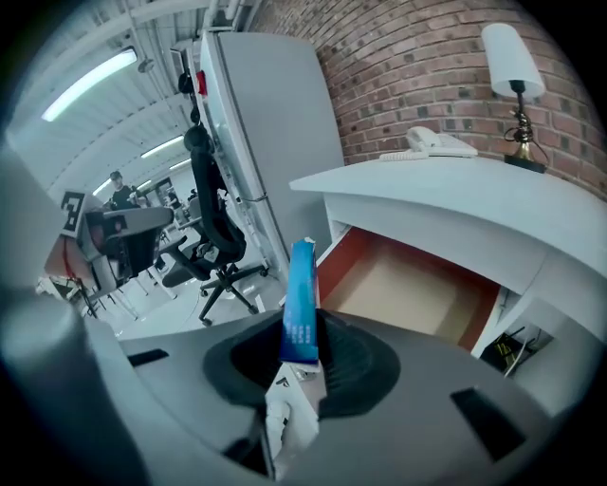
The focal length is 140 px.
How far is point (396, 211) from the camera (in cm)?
15.4
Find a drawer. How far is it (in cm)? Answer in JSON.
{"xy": [417, 284], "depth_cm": 23.3}
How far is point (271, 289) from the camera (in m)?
1.037
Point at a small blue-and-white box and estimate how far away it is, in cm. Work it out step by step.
Pixel: (302, 298)
Edges: (284, 306), (317, 304)
Apparent size = √((317 - 284)² + (306 - 304)²) = 33 px
True size ≈ 2.4 cm
Distance = focal length · true size / apparent size = 140 · 2.4 / 33 = 10.2 cm
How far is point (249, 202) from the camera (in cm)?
65.2
